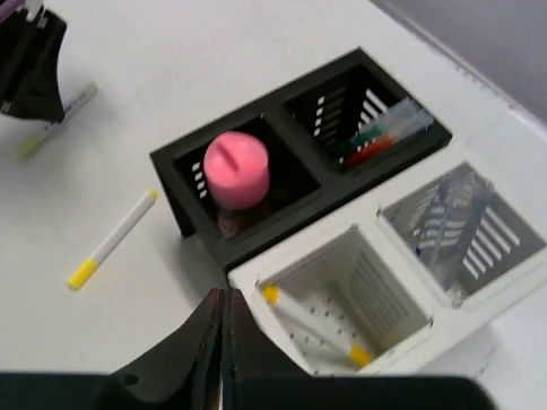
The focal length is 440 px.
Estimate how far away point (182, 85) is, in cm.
51.4
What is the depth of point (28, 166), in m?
0.477
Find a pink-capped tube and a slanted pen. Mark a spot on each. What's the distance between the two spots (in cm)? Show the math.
Pink-capped tube: pixel (236, 171), depth ~ 27.9 cm
Slanted pen: pixel (314, 321), depth ~ 30.3 cm
Difference in the image plane ~ 11.2 cm
Depth difference = 30.3 - 27.9 = 2.4 cm
Distance = sqrt(difference in the image plane**2 + depth difference**2) = sqrt(11.2**2 + 2.4**2) = 11.5 cm
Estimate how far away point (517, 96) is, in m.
0.499
